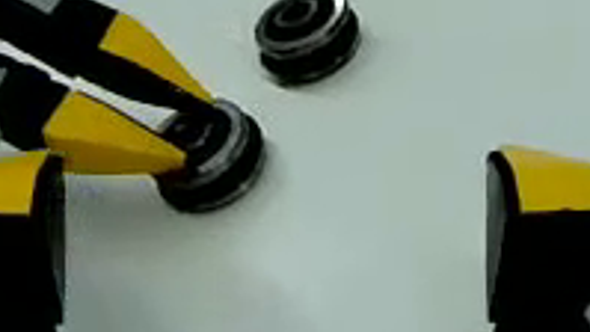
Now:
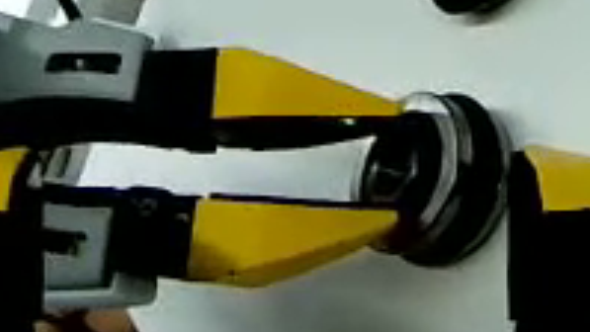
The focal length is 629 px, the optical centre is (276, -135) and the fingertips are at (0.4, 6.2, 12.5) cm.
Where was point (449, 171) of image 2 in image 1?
[227, 150]
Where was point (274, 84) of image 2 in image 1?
[143, 48]
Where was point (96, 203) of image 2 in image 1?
[7, 58]
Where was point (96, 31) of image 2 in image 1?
out of view
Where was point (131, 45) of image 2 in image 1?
out of view
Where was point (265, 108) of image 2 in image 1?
[132, 57]
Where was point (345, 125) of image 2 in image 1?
[173, 93]
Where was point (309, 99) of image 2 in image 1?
[160, 67]
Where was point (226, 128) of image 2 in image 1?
[101, 59]
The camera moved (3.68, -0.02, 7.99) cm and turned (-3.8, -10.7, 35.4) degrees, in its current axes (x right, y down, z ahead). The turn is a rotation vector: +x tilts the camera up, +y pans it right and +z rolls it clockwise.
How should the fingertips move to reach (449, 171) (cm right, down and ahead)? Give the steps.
Match in image 1: (227, 150)
Lens distortion: large, but it has little effect on this depth
Without the rotation = (227, 150) rotated by (3.8, 10.7, -35.4) degrees = (500, 51)
Disparity in y = 51 − 171 = -120 px
Pixels from centre = 51 − (-135) = 186 px
Depth = (focal length × move down − pixels from centre × move ahead) / disparity = (629 × (-0.02) − 186 × 7.99) / (-120) = (-12.58 − 1486.14) / (-120) = -1498.72 / (-120) = 12.5 cm
Right of the camera ≈ 3.9 cm
Down from the camera ≈ 6.8 cm
Offset = (right, down, depth) − fingertips = (3.9, 6.8, 12.5) − (0.4, 6.2, 12.5) = (3.5, 0.6, 0.0) cm
If I closed now, would that point be between the fingertips? maybe
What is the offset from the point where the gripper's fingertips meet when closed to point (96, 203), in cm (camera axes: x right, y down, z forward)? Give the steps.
Match in image 1: (7, 58)
Lens distortion: large, but it has little effect on this depth
Without the rotation = (7, 58) rotated by (3.8, 10.7, -35.4) degrees = (271, 87)
Disparity in x = 271 − 96 = 175 px
Pixels from centre = 271 − 276 = -5 px
Depth = (focal length × move right − pixels from centre × move ahead) / disparity = (629 × 3.68 − (-5) × 7.99) / 175 = (2314.72 − (-39.95)) / 175 = 2354.67 / 175 = 13.5 cm
Right of the camera ≈ -4.4 cm
Down from the camera ≈ 8.4 cm
Offset = (right, down, depth) − fingertips = (-4.4, 8.4, 13.5) − (0.4, 6.2, 12.5) = (-4.8, 2.2, 1.0) cm
If I closed now, would that point be between the fingertips? no
